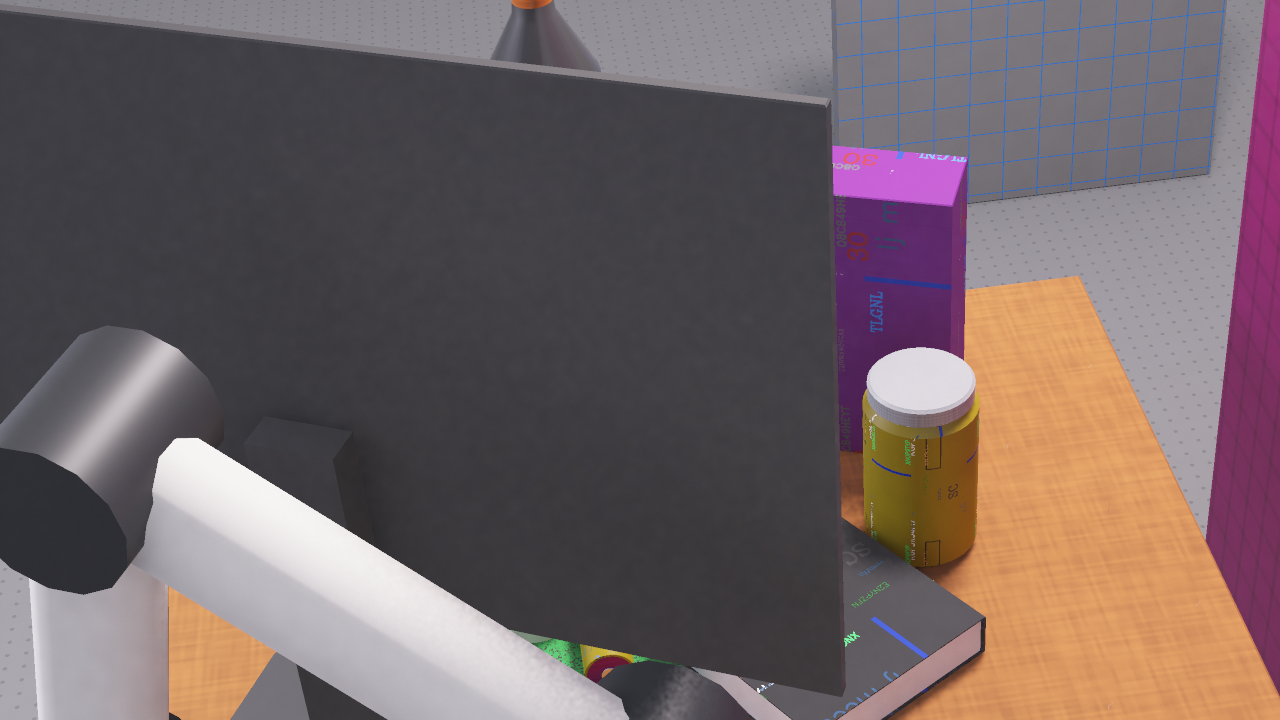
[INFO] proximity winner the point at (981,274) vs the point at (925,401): point at (925,401)
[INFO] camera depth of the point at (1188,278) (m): 2.81
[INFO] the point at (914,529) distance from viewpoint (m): 1.45
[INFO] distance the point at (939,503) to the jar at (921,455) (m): 0.04
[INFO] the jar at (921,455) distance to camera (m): 1.41
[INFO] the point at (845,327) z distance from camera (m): 1.51
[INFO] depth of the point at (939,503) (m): 1.44
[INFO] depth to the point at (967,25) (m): 2.82
